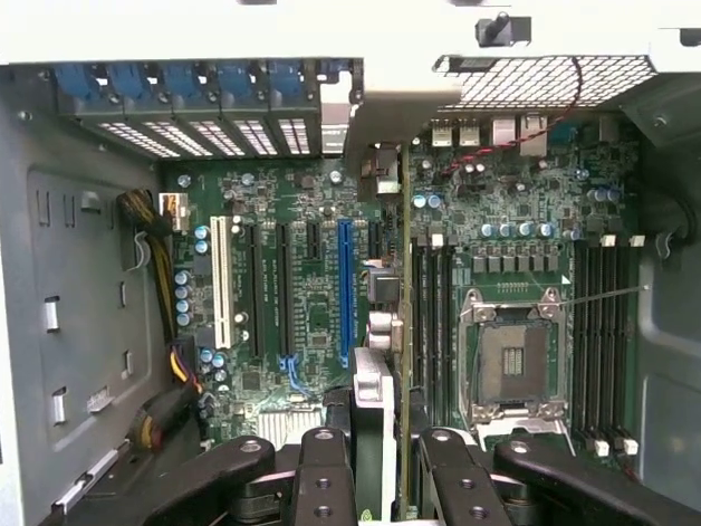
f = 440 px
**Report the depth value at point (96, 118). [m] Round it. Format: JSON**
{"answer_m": 0.19}

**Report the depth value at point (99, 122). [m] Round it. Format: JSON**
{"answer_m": 0.19}

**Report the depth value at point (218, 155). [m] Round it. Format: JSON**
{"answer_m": 0.28}

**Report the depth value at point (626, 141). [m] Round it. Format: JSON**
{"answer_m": 0.30}

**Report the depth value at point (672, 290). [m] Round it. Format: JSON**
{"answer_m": 0.28}

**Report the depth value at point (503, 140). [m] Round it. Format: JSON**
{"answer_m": 0.27}

